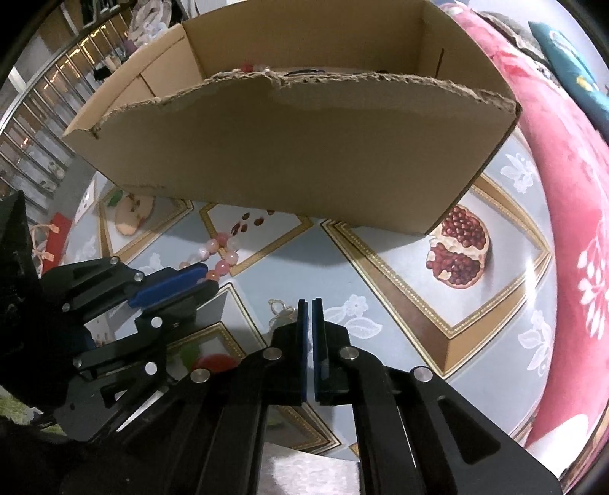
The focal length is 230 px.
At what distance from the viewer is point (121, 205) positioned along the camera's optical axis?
0.197m

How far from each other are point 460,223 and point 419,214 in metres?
0.050

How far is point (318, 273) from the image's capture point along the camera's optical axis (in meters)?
0.149

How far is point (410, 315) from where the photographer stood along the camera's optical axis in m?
0.133

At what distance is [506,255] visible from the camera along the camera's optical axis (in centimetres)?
12.3

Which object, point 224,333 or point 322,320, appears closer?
point 322,320

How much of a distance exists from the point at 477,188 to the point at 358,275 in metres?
0.119

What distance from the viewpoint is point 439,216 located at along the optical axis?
0.382ft

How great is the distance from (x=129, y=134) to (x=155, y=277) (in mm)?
92

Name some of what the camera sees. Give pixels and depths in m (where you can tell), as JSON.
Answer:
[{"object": "small metal charm", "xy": [280, 310], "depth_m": 0.144}, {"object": "pink bed", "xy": [563, 152]}]

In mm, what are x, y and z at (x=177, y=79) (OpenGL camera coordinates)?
(-175, 223, -205)

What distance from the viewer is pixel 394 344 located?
12.8cm

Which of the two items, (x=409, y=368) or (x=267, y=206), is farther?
(x=267, y=206)

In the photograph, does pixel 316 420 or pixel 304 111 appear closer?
pixel 304 111

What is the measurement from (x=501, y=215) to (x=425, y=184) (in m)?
0.099

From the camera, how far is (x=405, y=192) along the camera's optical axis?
0.342ft

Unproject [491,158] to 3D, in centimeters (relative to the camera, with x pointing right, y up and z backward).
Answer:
(6.9, 3.5, -6.4)

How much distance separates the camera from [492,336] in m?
0.110
